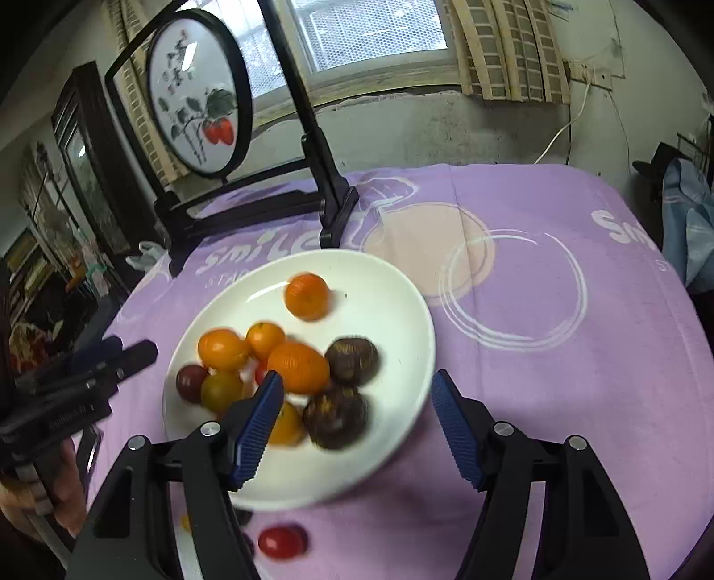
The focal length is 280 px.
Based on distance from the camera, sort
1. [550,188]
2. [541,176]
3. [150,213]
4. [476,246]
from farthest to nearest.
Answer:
[150,213], [541,176], [550,188], [476,246]

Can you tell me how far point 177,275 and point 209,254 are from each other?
0.08 meters

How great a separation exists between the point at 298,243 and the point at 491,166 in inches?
13.08

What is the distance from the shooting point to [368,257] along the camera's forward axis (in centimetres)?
26.2

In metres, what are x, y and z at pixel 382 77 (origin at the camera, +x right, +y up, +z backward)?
(0.077, 0.733, -0.659)

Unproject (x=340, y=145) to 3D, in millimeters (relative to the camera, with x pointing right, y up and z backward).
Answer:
(-66, 570, -864)

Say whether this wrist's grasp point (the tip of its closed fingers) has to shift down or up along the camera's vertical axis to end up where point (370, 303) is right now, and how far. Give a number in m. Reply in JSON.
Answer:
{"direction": "up", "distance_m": 0.038}

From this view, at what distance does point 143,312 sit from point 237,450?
464mm

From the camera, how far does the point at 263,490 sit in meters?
0.14

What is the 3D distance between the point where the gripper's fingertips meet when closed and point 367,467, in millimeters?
53

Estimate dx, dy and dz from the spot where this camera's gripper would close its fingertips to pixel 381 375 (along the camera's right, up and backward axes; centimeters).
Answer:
(1.6, -1.7, -7.3)

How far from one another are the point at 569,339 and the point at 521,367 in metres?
0.05

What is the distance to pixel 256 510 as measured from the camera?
0.15 m

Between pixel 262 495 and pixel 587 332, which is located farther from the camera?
pixel 587 332

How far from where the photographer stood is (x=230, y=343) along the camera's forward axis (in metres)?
0.22

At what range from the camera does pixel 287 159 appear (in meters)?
0.93

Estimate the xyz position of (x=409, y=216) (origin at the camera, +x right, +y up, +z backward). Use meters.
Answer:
(0.064, 0.111, -0.328)

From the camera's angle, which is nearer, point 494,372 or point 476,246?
point 494,372

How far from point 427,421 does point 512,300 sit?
0.413 feet

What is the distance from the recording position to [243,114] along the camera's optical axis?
239 millimetres

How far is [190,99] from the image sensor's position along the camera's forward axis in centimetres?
25.0

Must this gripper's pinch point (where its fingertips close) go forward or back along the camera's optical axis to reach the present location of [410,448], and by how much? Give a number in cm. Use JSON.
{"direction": "forward", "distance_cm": 3.5}

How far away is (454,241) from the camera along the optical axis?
276 millimetres

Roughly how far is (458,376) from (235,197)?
596 millimetres

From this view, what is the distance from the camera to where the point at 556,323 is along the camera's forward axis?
0.599ft

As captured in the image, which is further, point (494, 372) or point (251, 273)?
point (251, 273)

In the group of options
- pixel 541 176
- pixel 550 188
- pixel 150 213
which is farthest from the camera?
pixel 150 213
